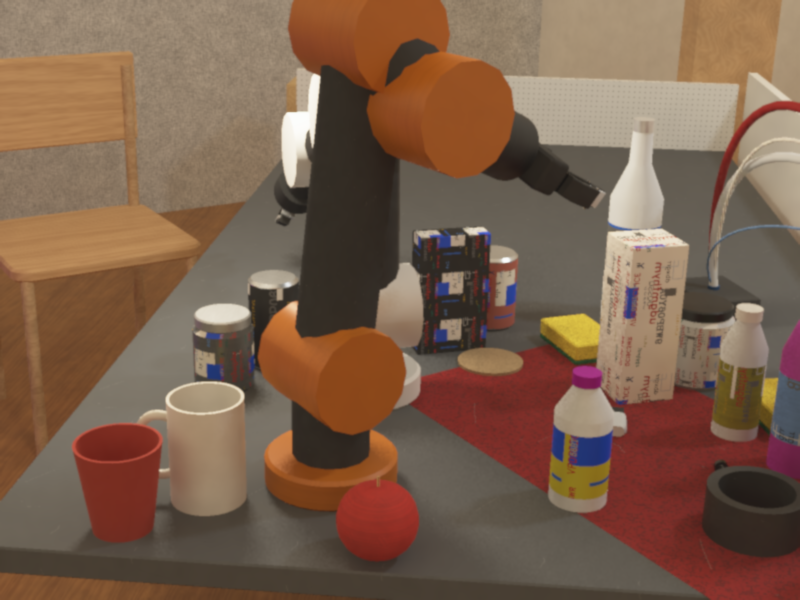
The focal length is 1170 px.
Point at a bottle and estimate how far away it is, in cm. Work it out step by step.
Location: (581, 444)
Edges: (576, 511), (588, 366)
Apparent span = √((588 - 576)² + (511 - 366)²) = 145 px
Physical span ≈ 15.3 cm
Distance = focal length × physical span / apparent span = 1170 × 15.3 / 145 = 123.5 cm
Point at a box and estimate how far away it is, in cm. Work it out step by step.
Location: (641, 314)
Edges: (634, 402), (649, 230)
Apparent span = √((649 - 634)² + (402 - 230)²) = 173 px
Physical span ≈ 21.6 cm
Distance = focal length × physical span / apparent span = 1170 × 21.6 / 173 = 146.1 cm
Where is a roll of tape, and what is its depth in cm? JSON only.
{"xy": [748, 521], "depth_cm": 113.1}
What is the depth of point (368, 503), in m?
1.09
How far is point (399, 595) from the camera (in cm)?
110.6
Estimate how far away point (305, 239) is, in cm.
117.0
